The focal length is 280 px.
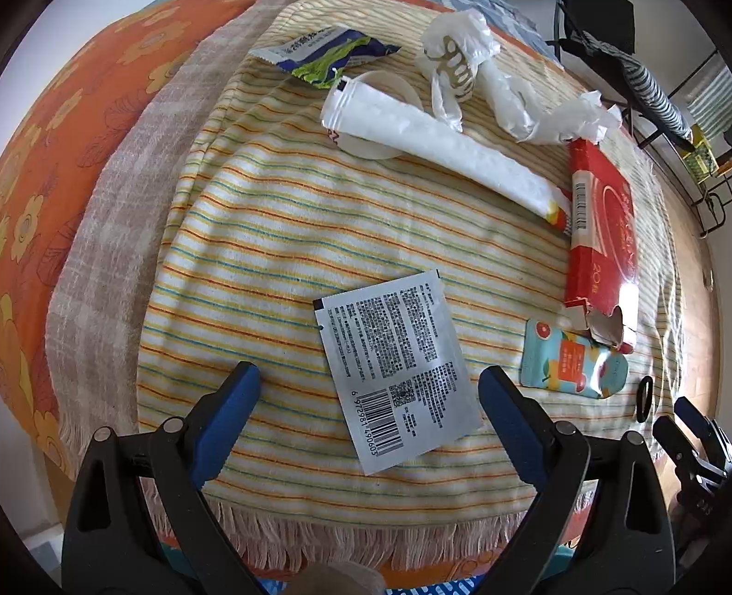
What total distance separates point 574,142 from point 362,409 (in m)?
0.231

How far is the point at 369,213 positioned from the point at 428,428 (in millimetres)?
103

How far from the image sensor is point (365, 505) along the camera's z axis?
0.356 feet

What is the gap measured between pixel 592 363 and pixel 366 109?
194mm

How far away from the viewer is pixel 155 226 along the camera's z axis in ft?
0.370

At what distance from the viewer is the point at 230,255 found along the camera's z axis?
0.379 ft

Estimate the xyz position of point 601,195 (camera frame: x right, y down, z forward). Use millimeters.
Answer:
(166, -70, 139)

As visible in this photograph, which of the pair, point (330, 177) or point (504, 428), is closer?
point (504, 428)

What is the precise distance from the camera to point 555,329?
13.8 cm

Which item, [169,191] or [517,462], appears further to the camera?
[169,191]

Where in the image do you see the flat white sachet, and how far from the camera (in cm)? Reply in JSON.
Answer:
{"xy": [395, 369], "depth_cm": 11.9}

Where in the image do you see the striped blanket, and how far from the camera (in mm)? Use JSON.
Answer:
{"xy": [283, 237], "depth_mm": 122}

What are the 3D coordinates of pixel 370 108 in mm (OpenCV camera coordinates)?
(2, -87, 111)

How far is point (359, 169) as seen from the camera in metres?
0.136

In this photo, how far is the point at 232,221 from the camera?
118 mm

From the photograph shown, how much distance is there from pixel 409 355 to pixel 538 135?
17.6 centimetres

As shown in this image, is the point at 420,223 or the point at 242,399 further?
the point at 420,223

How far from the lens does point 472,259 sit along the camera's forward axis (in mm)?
138

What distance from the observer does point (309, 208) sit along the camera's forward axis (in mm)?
127
